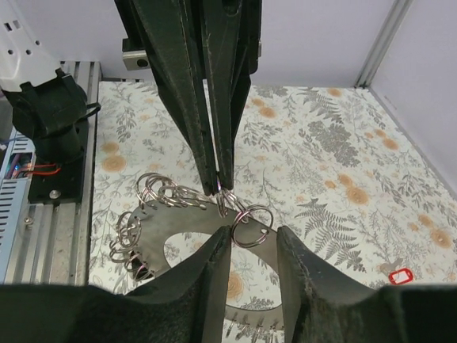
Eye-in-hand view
### What distance along the pointing axis separates the jaws from the red key tag, in cm?
13.9 cm

### Give the horizontal offset in the image from the fingertips to the red key tag. In cm, please.
23.8 cm right

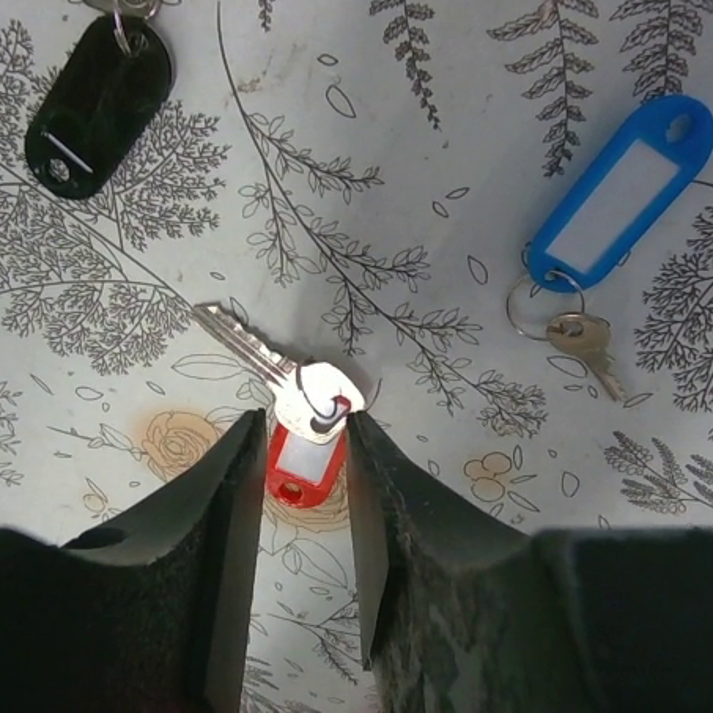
### What distance along the pointing axis separates the jaws from the black-rimmed key tag at 109,92, in cm?
5.3 cm

### Give the horizontal offset in the image from the fingertips to the blue key tag at 658,150. In cm, please.
7.5 cm right

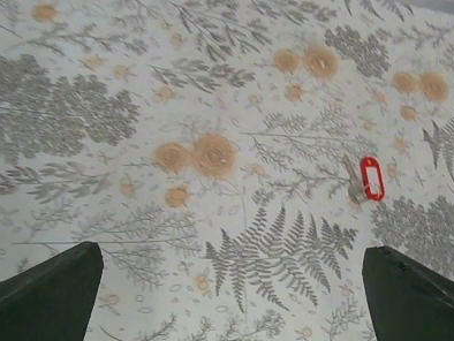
### What distance along the pointing axis separates the jaws from the red key tag at 372,181, in cm?
23.6 cm

### Give the horizontal offset in the image from the fingertips to the red key tag at 372,181. In cm, please.
14.3 cm right

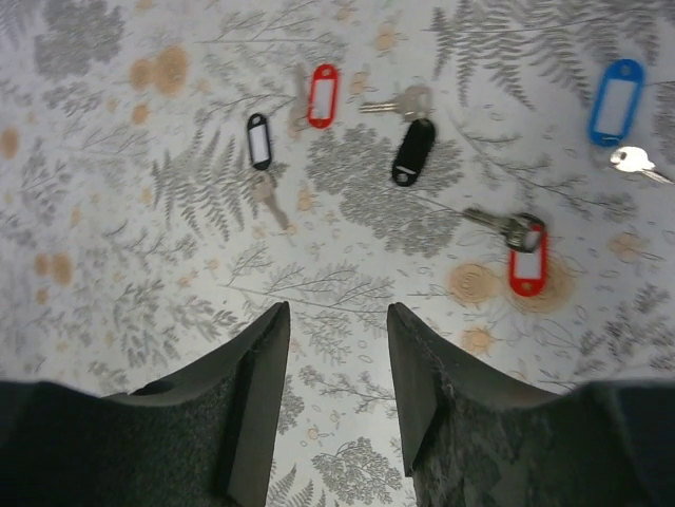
### What distance along the pointing axis separates the jaws from the blue key tag at 622,83, in cm?
14.6 cm

### Give the horizontal offset in the image from the fingertips to the black-rimmed key tag at 420,136. In cm, please.
5.5 cm right

